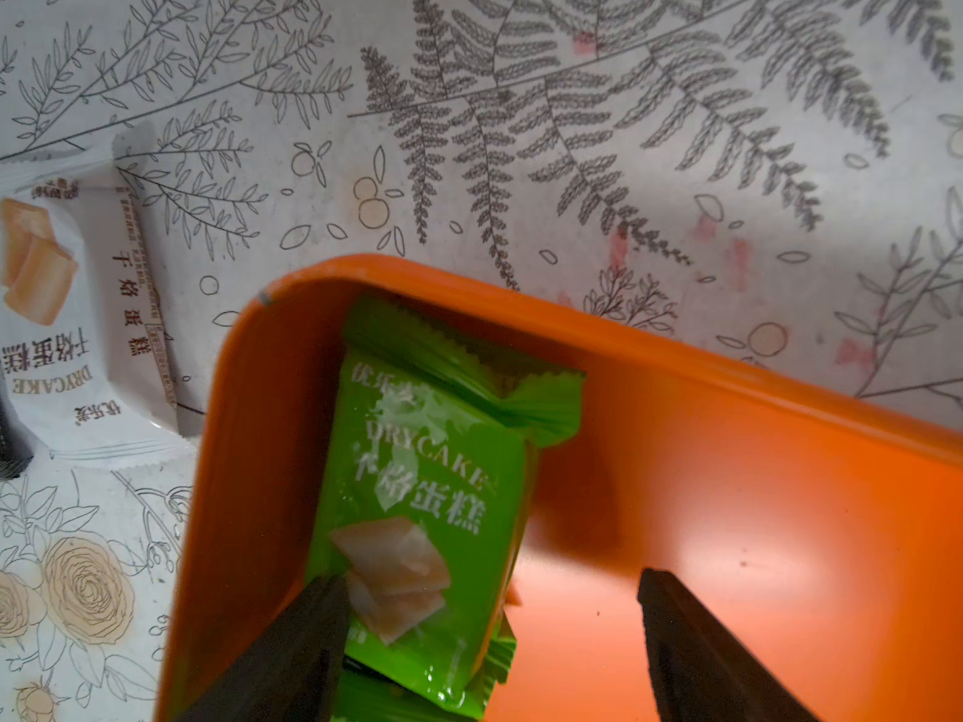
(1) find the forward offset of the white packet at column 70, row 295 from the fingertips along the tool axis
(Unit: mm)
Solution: Roughly 48 mm.
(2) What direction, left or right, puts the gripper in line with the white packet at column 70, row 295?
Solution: From what I can see, left.
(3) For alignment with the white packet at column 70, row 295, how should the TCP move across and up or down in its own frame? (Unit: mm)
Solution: The sideways and vertical offset from the gripper's axis to the white packet at column 70, row 295 is 116 mm to the left and 50 mm up.
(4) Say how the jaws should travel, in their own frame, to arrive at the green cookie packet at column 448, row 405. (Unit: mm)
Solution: The gripper should go 7 mm to the left, 43 mm up and 6 mm forward.
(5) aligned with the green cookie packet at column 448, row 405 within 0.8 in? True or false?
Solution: False
